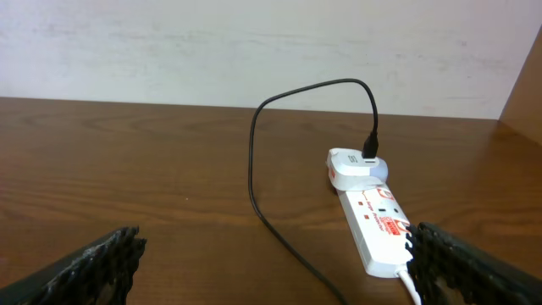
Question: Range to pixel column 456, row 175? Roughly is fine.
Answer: 17 inches

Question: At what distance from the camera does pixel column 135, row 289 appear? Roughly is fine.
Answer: 3 inches

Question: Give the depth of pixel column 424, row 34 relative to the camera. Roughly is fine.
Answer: 22 inches

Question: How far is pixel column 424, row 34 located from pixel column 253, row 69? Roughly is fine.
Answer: 14 inches

